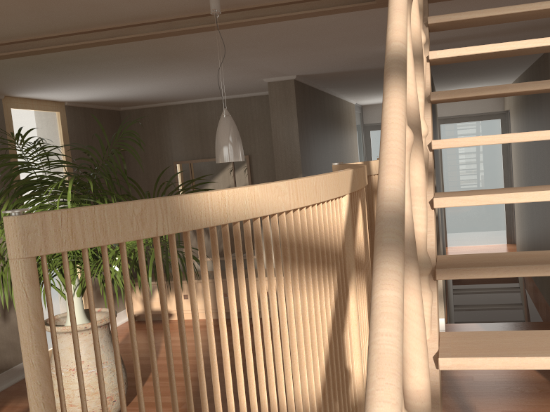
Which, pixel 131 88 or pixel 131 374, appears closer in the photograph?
pixel 131 374

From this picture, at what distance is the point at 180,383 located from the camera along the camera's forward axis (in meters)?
4.86

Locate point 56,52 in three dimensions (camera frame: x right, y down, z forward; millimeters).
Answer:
(-1280, -898, 3758)

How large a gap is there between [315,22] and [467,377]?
8.79 feet

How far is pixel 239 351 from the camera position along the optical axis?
3.11ft

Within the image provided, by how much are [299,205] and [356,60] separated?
13.5ft

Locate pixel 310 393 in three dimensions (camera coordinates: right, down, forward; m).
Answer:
(0.06, 0.34, 1.13)

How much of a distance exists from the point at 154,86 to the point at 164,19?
229 centimetres

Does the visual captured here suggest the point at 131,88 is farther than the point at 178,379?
Yes

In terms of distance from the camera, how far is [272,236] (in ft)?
3.45

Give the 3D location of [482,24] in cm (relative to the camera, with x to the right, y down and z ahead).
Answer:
(90, -78, 267)

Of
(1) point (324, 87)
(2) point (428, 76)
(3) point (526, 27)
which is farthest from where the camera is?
(1) point (324, 87)

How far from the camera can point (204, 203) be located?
891mm

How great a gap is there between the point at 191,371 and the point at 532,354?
4.07 meters

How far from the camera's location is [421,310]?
1102mm

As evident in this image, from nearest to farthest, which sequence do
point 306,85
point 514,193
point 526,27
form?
point 514,193
point 526,27
point 306,85

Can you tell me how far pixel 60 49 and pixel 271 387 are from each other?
3.15 metres

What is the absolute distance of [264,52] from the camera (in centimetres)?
429

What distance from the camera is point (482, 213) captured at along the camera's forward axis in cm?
982

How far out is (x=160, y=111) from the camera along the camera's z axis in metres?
7.21

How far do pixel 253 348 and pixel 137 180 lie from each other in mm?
2776

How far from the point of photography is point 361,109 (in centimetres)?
1007

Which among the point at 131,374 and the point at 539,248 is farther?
the point at 539,248
